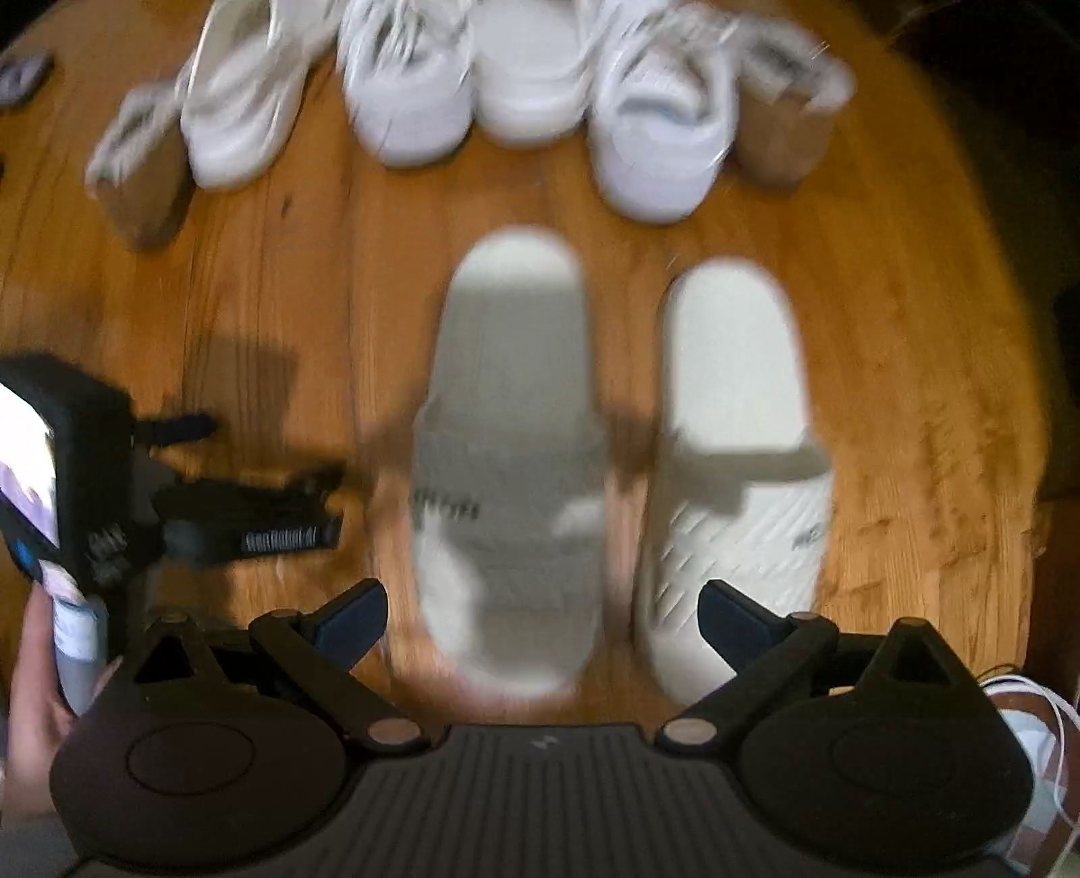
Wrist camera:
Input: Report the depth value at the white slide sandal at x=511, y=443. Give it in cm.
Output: 26.7 centimetres
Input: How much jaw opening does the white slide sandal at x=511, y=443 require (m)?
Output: 0.109 metres
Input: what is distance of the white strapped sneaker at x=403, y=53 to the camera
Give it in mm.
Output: 234 millimetres
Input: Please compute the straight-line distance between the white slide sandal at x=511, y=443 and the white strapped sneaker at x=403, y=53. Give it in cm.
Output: 26.6 centimetres
